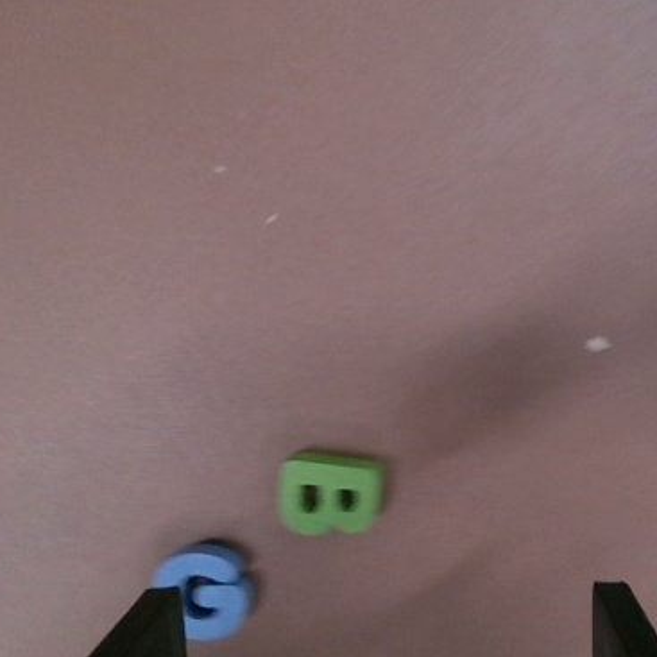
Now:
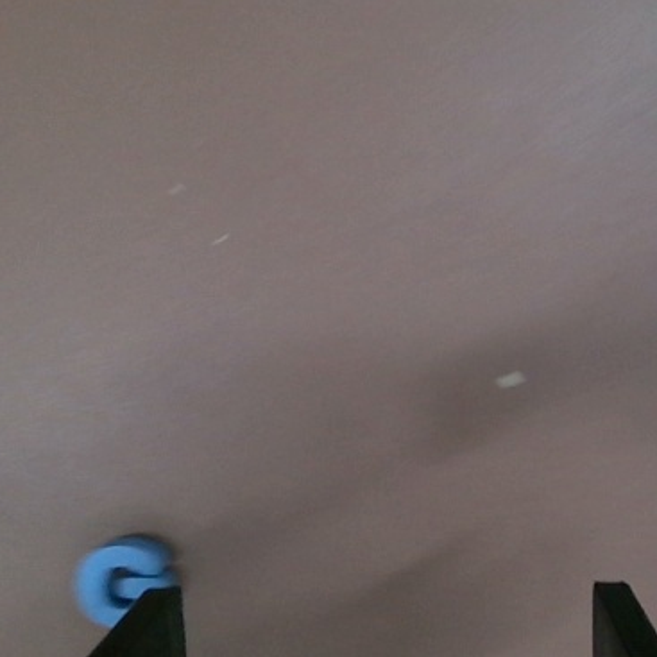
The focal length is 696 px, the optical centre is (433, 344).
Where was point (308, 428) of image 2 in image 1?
[382, 414]
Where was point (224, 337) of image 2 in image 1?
[284, 323]
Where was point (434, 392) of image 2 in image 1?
[514, 364]
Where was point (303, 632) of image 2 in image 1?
[393, 632]
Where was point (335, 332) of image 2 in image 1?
[402, 307]
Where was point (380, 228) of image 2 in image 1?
[442, 190]
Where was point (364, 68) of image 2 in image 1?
[411, 17]
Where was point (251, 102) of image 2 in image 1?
[292, 67]
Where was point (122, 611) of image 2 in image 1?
[202, 621]
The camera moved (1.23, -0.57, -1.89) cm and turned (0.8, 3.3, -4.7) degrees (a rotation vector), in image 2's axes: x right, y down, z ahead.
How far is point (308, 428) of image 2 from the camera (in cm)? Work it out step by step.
Same point in image 1: (382, 414)
Lens distortion: small
With the camera's turn undone = (382, 414) rotated by (-0.8, -3.3, 4.7) degrees = (335, 418)
Parallax in x = 335 − 308 = 27 px
Pixels from centre = 335 − 433 = -98 px
Depth = (focal length × move right − pixels from centre × move ahead) ÷ parallax = (696 × 1.23 − (-98) × (-1.89)) ÷ 27 = (856.08 − 185.22) ÷ 27 = 670.86 ÷ 27 = 24.8 cm
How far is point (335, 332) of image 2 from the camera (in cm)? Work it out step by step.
Same point in image 1: (402, 307)
Lens distortion: small
With the camera's turn undone = (402, 307) rotated by (-0.8, -3.3, 4.7) degrees = (365, 313)
Parallax in x = 365 − 335 = 30 px
Pixels from centre = 365 − 433 = -68 px
Depth = (focal length × move right − pixels from centre × move ahead) ÷ parallax = (696 × 1.23 − (-68) × (-1.89)) ÷ 30 = (856.08 − 128.52) ÷ 30 = 727.56 ÷ 30 = 24.3 cm
